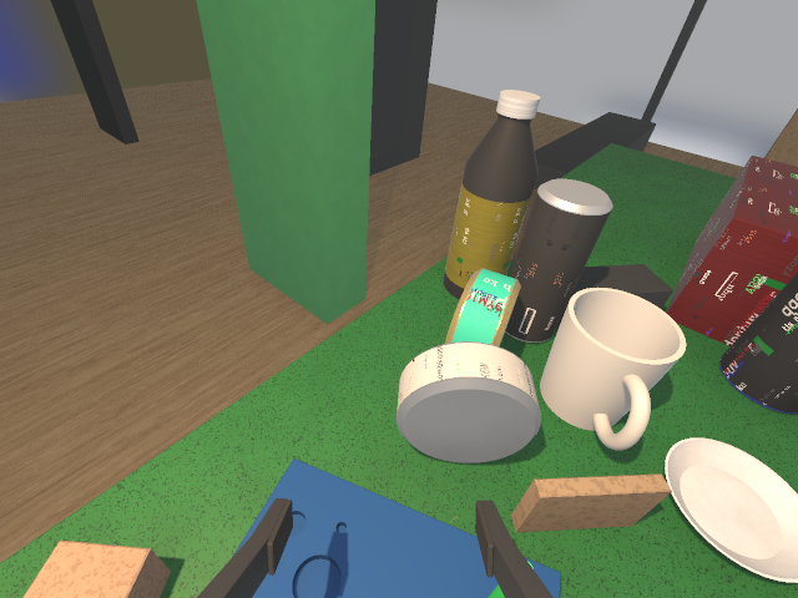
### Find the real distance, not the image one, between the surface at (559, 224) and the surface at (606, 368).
0.102 m

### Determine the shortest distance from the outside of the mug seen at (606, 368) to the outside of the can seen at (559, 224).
0.020 m

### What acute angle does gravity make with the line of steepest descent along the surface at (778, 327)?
0°

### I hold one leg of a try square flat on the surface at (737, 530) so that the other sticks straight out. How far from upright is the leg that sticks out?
0°

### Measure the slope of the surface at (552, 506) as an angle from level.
90°

